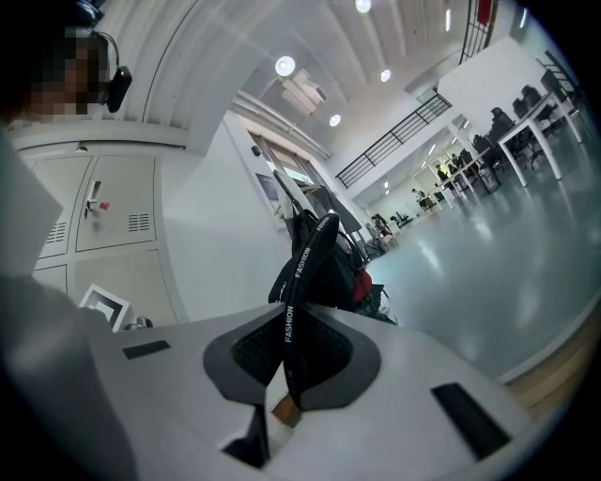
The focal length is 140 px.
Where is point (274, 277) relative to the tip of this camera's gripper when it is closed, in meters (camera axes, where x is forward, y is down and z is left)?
(1.024, 0.292, 0.183)

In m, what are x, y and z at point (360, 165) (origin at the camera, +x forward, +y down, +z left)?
(5.474, -3.017, -2.691)

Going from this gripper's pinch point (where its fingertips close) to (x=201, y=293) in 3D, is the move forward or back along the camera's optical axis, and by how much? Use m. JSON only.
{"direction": "forward", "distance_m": 0.586}

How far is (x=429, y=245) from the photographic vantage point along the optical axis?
6.881ft

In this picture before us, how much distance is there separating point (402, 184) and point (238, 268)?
23.770ft

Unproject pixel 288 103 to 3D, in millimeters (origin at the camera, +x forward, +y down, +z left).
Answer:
(3458, -4100, 279)

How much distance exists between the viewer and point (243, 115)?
109.14 inches

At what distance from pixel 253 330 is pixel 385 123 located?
24.069ft

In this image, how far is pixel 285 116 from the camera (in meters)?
3.815

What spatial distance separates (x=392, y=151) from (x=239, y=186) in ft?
20.237

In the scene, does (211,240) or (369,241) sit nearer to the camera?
(211,240)

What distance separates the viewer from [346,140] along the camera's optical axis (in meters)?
5.472

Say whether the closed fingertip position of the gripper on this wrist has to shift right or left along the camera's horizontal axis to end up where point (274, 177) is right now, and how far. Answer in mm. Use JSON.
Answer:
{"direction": "left", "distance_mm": 154}

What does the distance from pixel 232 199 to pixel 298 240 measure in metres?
0.916

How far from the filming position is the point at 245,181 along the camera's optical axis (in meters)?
1.529

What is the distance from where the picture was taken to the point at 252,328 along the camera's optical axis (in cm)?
6.7

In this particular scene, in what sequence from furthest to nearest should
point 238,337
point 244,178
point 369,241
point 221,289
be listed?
point 369,241 → point 244,178 → point 221,289 → point 238,337

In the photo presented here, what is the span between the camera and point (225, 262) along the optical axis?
2.970 feet

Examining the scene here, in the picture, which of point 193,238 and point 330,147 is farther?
point 330,147

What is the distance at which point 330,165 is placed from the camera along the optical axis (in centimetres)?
620.2

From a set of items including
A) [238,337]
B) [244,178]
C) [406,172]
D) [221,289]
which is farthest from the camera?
[406,172]

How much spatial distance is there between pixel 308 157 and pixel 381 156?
120.65 inches

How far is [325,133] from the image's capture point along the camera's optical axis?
5608 millimetres

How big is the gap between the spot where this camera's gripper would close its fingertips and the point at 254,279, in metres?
0.975

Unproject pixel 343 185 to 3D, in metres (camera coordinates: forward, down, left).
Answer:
(6.071, -2.276, -2.061)

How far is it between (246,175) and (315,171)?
4527 mm
